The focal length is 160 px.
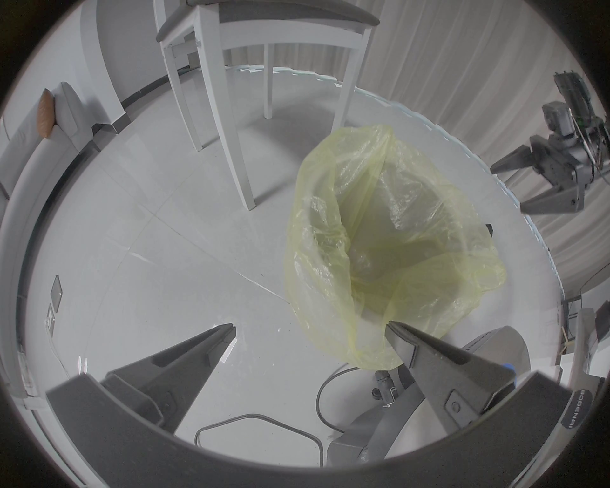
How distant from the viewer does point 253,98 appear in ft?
2.317

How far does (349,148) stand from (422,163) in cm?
11.4

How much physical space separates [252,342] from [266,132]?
70.0cm

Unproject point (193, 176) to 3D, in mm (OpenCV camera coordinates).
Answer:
(-371, -227, 454)

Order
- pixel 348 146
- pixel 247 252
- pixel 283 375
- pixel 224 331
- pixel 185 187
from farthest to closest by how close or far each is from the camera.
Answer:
1. pixel 185 187
2. pixel 247 252
3. pixel 283 375
4. pixel 348 146
5. pixel 224 331

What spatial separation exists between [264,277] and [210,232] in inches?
7.38

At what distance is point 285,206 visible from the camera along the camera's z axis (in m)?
0.439

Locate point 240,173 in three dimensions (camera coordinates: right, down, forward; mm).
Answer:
(-133, -147, 310)

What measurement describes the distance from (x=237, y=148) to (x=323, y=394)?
518 mm

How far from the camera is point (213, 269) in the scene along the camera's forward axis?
35.7 centimetres

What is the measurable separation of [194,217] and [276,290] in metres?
0.305

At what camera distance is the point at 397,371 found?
0.995ft

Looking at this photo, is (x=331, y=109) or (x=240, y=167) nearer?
(x=240, y=167)

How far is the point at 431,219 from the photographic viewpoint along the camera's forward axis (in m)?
0.191

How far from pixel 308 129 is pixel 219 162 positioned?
0.388m

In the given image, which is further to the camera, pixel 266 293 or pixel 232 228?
pixel 232 228

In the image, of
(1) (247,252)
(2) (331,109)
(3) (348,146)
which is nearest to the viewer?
(3) (348,146)

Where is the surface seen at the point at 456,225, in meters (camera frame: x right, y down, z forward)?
(0.207, -0.028, 0.176)

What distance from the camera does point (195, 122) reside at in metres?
0.584

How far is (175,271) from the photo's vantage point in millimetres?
342

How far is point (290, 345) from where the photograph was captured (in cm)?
31.4

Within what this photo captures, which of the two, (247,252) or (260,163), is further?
(260,163)

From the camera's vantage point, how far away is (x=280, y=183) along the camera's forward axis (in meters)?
0.471
